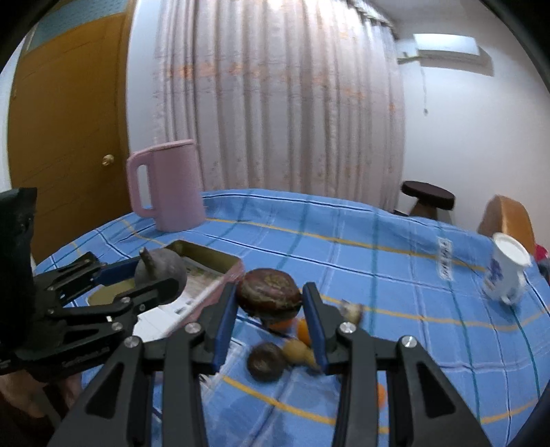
Prompt: Who is nearer to the camera, the spot at (328, 394) or the spot at (319, 308)?
Response: The spot at (319, 308).

Prompt: i need the depth for the spot at (383, 328)
(in metres)
Response: About 0.215 m.

Prompt: Is it the spot at (240, 399) or the spot at (210, 67) that's closer to the camera?
Response: The spot at (240, 399).

Prompt: Compute the norm of the vector from the spot at (383, 328) to the spot at (213, 362). (in metres)
Response: About 0.234 m.

